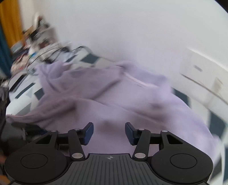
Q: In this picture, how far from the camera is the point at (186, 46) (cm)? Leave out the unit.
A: 19.4
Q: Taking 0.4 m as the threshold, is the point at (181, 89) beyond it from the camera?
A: no
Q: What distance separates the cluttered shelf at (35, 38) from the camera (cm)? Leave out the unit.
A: 61.4
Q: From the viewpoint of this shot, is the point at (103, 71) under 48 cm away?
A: yes
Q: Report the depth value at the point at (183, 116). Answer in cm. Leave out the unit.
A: 23.0
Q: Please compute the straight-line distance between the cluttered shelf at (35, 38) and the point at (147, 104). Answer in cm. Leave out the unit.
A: 92.0
